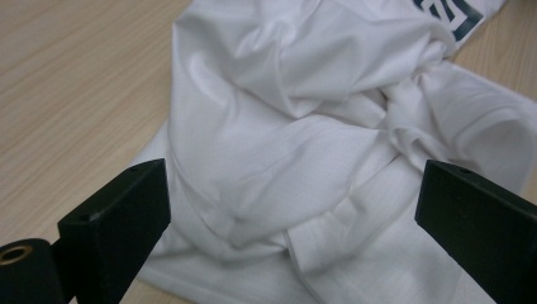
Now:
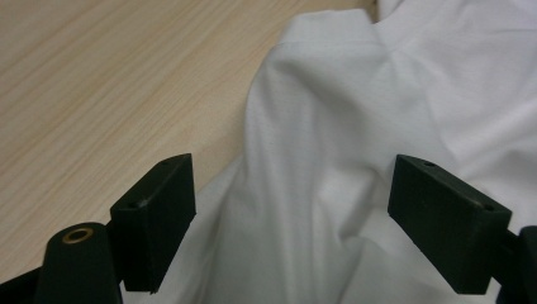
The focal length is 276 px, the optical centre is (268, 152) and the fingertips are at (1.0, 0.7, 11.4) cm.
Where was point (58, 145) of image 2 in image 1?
[12, 163]
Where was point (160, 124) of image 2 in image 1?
[109, 144]
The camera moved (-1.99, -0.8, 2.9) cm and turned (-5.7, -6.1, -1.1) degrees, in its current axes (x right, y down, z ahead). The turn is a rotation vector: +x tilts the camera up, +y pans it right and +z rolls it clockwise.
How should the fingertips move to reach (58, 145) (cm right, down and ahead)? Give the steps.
In image 1: (12, 163)
Lens distortion: small, but there's too little parallax to triangulate reliably
Depth ≈ 14.1 cm
Right of the camera ≈ -10.9 cm
Down from the camera ≈ -0.4 cm
Offset = (right, down, depth) - fingertips = (-10.9, -0.4, 14.1) - (1.0, 0.7, 11.4) = (-11.9, -1.1, 2.7) cm
Would the fingertips close on that exact spot? no
